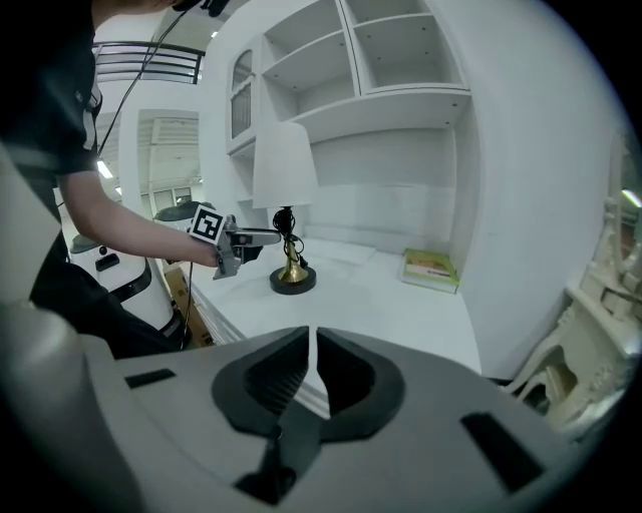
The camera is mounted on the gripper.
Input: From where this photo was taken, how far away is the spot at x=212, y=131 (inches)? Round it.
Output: I'd say 40 inches.
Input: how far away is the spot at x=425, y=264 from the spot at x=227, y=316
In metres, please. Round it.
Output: Close to 0.56 metres.
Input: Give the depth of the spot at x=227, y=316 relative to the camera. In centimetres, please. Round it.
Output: I'd say 29 centimetres.
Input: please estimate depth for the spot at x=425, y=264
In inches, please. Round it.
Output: 16 inches.
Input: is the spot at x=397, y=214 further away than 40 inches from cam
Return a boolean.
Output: false
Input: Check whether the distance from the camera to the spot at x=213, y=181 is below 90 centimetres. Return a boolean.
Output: false
